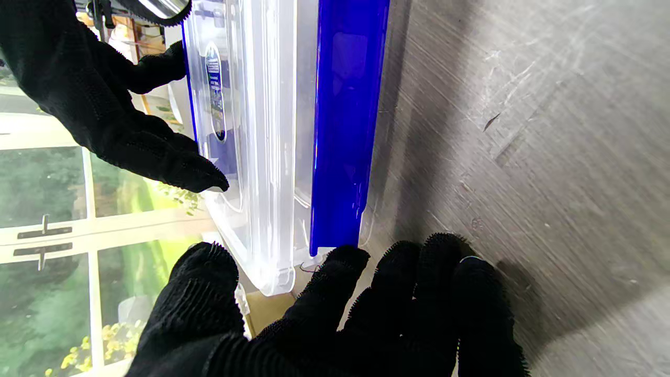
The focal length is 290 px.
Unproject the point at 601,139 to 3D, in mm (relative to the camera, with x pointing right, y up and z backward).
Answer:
(77, 17, -79)

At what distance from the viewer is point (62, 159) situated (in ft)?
1.913

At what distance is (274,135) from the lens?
0.112m

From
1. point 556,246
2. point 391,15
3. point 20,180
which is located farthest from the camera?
point 20,180

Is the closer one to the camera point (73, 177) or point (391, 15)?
point (391, 15)

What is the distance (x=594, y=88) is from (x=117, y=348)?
1.803 ft

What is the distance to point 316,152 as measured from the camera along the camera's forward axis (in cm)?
11.7

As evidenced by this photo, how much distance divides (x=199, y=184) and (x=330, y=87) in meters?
0.081

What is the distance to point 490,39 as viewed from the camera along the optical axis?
0.322 ft

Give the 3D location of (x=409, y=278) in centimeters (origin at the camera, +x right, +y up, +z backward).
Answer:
(3.4, -3.2, -11.8)

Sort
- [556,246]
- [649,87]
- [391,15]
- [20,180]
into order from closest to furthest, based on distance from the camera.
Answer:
[649,87] → [556,246] → [391,15] → [20,180]

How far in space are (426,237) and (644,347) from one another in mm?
76

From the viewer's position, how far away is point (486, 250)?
114 millimetres

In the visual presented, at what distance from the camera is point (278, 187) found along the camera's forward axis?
0.120 m

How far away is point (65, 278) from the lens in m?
0.434

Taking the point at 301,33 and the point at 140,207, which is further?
the point at 140,207

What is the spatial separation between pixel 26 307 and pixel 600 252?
59.5 centimetres

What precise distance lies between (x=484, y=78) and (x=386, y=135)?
0.174 feet

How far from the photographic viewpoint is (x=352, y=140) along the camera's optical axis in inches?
4.80

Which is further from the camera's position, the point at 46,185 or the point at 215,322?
the point at 46,185

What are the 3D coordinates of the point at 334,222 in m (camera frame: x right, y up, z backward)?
(0.003, -0.010, -0.132)

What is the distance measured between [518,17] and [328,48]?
0.063 meters

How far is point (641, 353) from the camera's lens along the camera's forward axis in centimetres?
8.0
